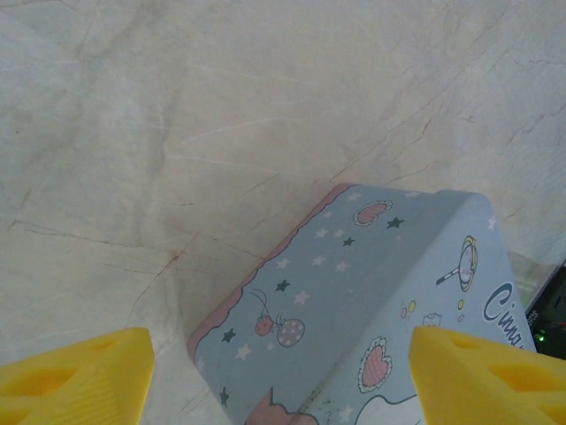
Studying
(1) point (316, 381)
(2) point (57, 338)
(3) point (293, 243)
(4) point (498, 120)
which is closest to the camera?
(1) point (316, 381)

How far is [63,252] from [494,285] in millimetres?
173

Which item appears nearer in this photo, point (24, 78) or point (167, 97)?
point (24, 78)

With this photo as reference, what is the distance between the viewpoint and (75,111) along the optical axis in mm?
121

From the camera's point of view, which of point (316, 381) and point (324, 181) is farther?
point (324, 181)

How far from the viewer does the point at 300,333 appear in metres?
0.122

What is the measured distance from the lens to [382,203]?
157 millimetres

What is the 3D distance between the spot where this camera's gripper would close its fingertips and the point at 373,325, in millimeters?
35

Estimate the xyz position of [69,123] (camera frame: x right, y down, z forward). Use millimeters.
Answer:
(-73, -32, 121)

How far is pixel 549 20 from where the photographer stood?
0.284 m

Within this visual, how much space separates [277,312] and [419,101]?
6.36 inches

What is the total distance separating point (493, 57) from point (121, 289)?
287 mm

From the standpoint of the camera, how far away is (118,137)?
0.130 metres

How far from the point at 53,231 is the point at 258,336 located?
3.31 inches

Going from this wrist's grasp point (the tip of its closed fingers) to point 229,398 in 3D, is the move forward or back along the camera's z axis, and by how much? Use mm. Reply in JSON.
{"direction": "forward", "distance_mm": 23}

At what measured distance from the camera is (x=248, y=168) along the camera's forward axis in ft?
0.528

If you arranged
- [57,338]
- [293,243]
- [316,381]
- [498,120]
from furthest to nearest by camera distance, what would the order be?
[498,120] → [293,243] → [57,338] → [316,381]

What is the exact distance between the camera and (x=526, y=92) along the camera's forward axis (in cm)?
28.4

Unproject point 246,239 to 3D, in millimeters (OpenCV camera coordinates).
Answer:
(-15, 12, 166)

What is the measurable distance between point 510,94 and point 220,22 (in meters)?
0.244

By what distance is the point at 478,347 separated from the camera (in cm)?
7.5

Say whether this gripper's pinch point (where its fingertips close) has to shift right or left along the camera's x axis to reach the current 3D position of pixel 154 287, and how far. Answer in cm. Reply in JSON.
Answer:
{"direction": "left", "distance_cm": 5.3}

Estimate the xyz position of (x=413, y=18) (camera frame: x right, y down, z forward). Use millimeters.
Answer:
(79, -114, 201)

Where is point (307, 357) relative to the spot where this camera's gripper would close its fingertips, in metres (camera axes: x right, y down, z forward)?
(0.009, 0.011, 0.019)

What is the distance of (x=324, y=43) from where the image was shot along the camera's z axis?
0.172 metres

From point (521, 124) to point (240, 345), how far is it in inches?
11.59

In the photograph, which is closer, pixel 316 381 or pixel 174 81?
pixel 316 381
